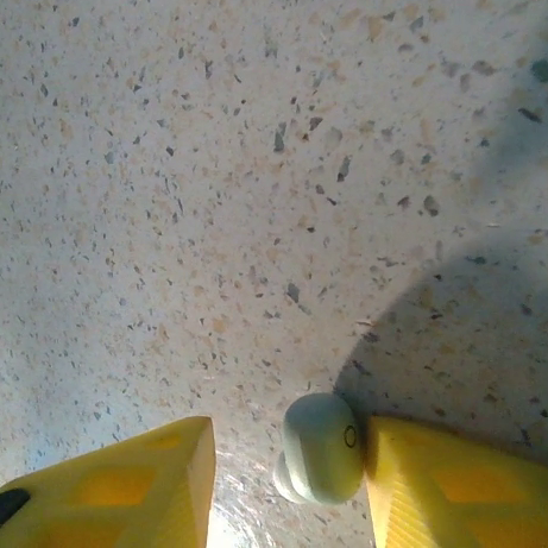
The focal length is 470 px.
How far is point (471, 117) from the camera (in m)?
0.071
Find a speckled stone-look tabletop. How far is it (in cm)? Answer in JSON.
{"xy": [256, 156], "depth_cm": 9.9}
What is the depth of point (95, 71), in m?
0.129
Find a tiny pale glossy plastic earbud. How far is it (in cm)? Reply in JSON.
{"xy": [319, 447], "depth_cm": 8.9}
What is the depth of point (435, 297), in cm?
8.0
